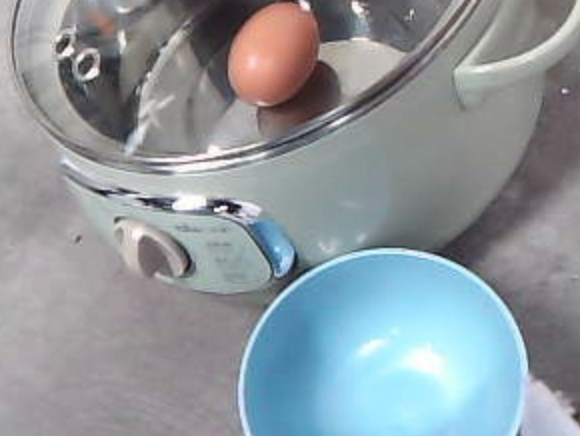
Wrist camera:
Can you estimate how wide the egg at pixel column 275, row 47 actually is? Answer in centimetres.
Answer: 4.4 centimetres
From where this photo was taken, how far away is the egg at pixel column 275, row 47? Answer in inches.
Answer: 17.5 inches
